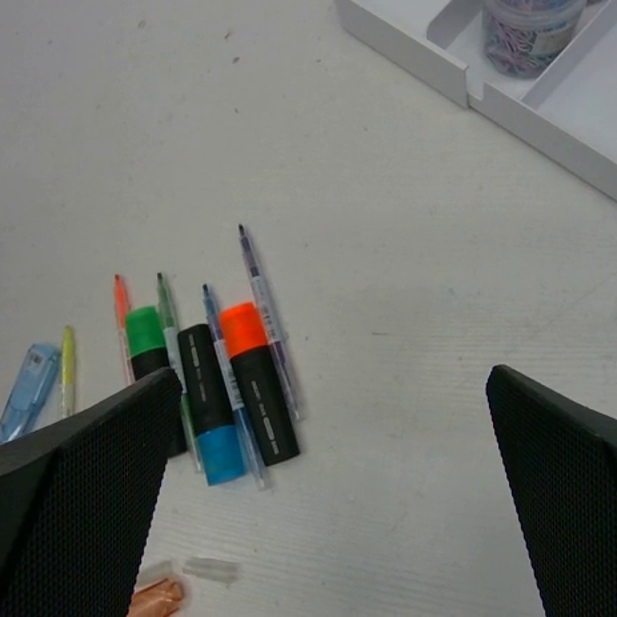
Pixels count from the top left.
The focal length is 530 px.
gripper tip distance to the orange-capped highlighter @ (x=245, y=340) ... 20 centimeters
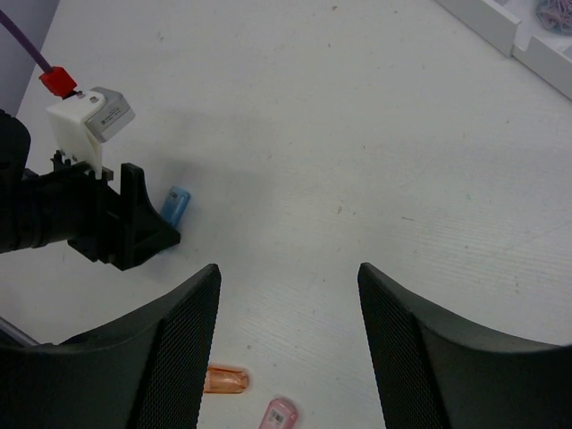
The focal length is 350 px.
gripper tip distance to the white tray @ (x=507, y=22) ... 27 centimeters
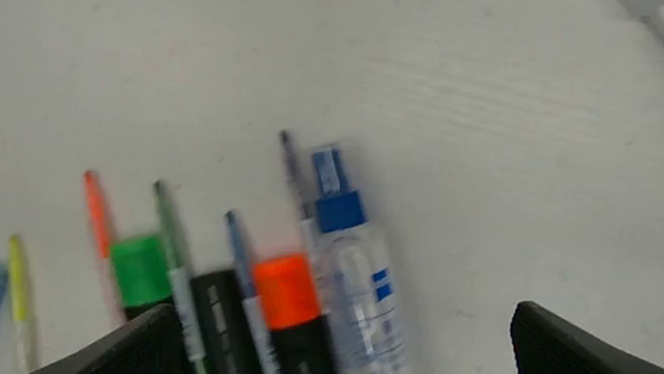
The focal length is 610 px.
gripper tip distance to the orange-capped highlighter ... 16 centimeters
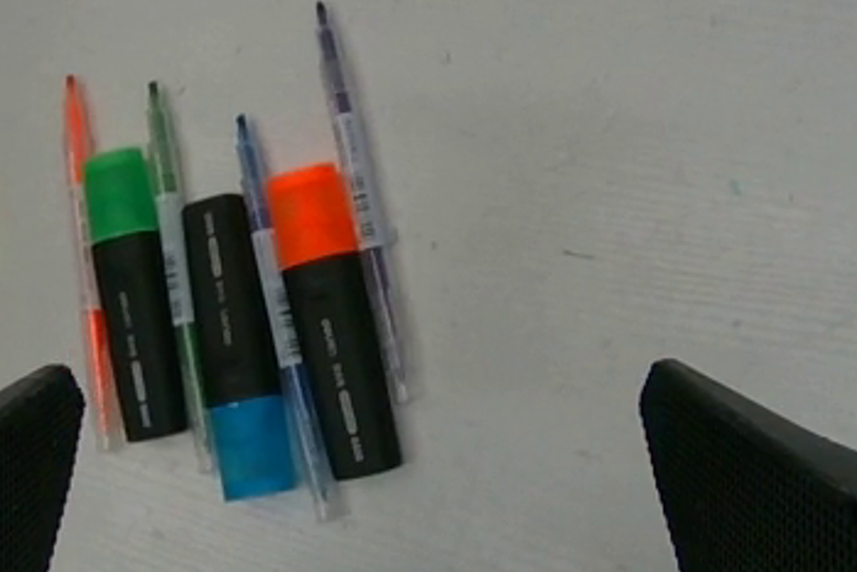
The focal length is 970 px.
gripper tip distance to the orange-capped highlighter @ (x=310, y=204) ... 18 centimeters
